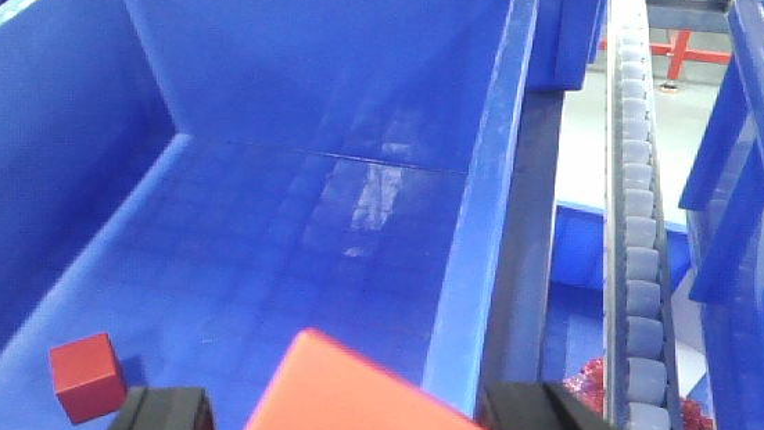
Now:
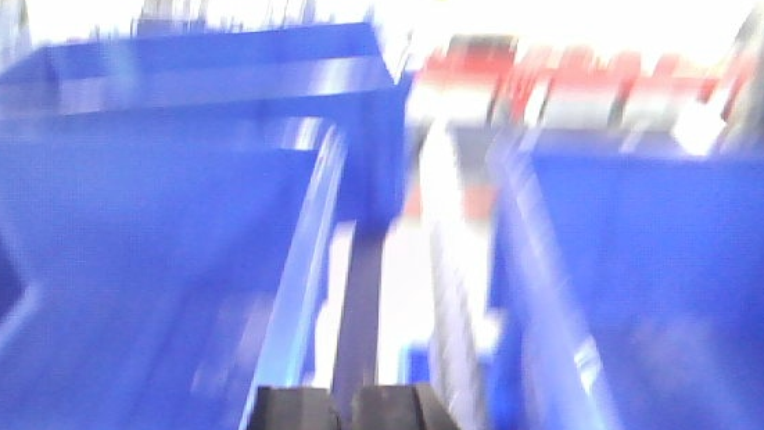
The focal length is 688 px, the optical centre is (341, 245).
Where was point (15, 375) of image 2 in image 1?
[168, 216]
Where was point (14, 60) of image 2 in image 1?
out of view
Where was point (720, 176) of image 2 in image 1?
out of view
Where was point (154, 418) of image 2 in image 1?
[305, 279]
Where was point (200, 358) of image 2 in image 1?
[351, 219]
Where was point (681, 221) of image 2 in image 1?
out of view
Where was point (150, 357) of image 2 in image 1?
[300, 211]
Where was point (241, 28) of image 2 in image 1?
out of view
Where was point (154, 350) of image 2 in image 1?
[304, 204]
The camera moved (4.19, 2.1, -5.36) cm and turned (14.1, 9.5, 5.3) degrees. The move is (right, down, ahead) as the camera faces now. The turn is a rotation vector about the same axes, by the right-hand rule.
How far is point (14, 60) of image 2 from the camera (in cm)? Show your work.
Match in image 1: out of view, so can't triangulate
Depth by eye ~ 85.4 cm
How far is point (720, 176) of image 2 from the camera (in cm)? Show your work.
Match in image 1: out of view, so can't triangulate
Depth by eye ~ 57.3 cm
